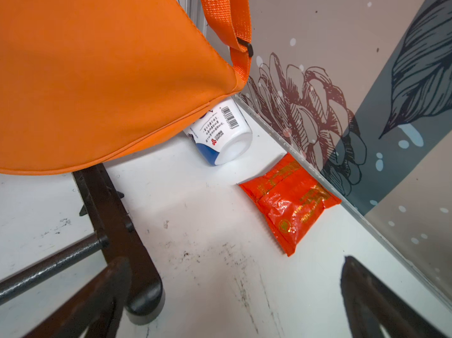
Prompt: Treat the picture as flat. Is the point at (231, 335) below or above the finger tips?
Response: In the picture, the point at (231, 335) is below the finger tips.

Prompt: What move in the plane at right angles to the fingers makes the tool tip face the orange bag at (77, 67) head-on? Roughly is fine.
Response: 10 cm to the left and 7 cm up should do it.

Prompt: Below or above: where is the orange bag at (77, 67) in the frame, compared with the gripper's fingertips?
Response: In the frame, the orange bag at (77, 67) is above the gripper's fingertips.

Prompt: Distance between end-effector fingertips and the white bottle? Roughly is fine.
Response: My estimate: 16 cm.

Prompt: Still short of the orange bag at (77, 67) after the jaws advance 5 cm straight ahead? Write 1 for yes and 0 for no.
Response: 1

